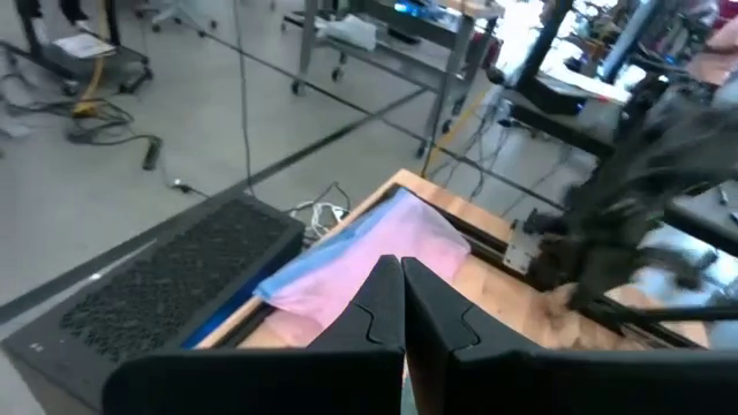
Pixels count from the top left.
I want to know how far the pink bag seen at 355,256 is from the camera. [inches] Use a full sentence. From the lens, the pink bag seen at 355,256 is about 26.3 inches away.
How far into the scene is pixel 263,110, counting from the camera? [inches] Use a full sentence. Pixel 263,110 sits 109.6 inches from the camera.
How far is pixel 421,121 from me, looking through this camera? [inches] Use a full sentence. Along the camera's viewing axis, pixel 421,121 is 131.3 inches out.
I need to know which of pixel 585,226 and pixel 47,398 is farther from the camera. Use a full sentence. Of the pair pixel 585,226 and pixel 47,398, the one farther out is pixel 47,398.
